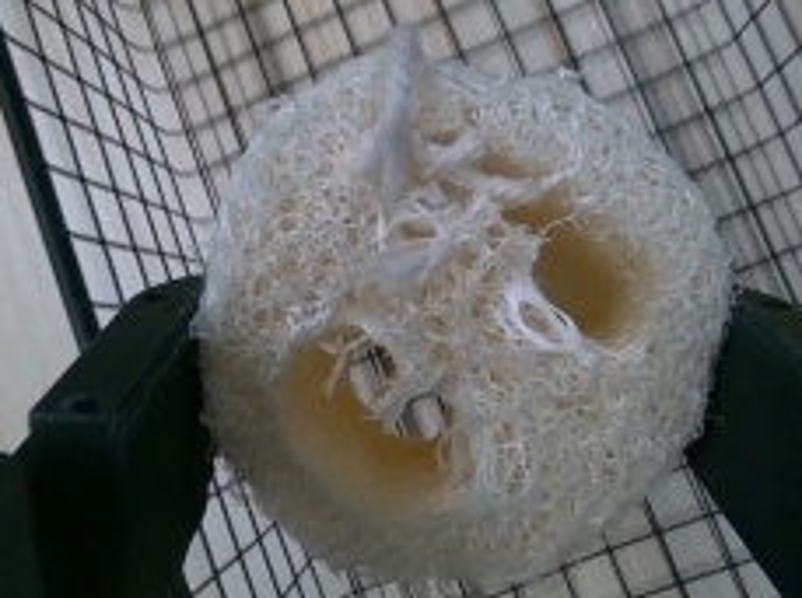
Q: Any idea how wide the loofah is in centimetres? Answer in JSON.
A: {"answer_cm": 5.1}
